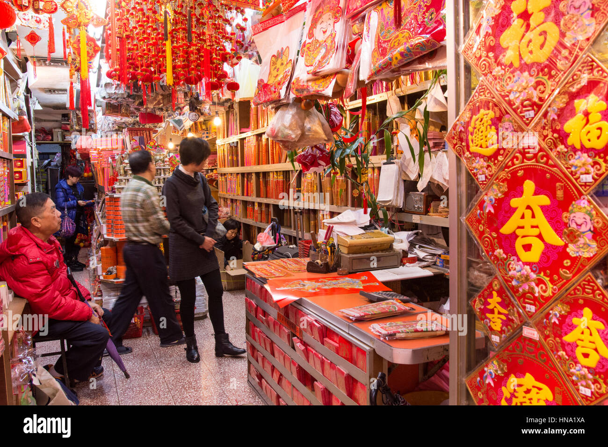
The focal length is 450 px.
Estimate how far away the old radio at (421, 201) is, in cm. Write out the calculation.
Edge pixels: (405, 198), (439, 198)
Actual size ~ 24.2 cm
Size in pixels = 439 - 405 = 34 px
Depth = focal length * actual size / size in pixels = 450 * 24.2 / 34 = 320.3 cm
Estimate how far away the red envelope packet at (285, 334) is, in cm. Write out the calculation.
Edge pixels: (281, 324), (291, 346)
Actual size ~ 13.0 cm
Size in pixels = sqrt((291 - 281)**2 + (346 - 324)**2) = 24 px
Depth = focal length * actual size / size in pixels = 450 * 13.0 / 24 = 243.8 cm
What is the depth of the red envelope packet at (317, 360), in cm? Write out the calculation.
Edge pixels: (314, 350), (321, 373)
Actual size ~ 11.0 cm
Size in pixels = sqrt((321 - 314)**2 + (373 - 350)**2) = 24 px
Depth = focal length * actual size / size in pixels = 450 * 11.0 / 24 = 206.2 cm
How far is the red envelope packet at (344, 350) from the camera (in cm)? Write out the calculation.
Edge pixels: (340, 336), (351, 362)
Actual size ~ 11.6 cm
Size in pixels = sqrt((351 - 340)**2 + (362 - 336)**2) = 28 px
Depth = focal length * actual size / size in pixels = 450 * 11.6 / 28 = 186.4 cm
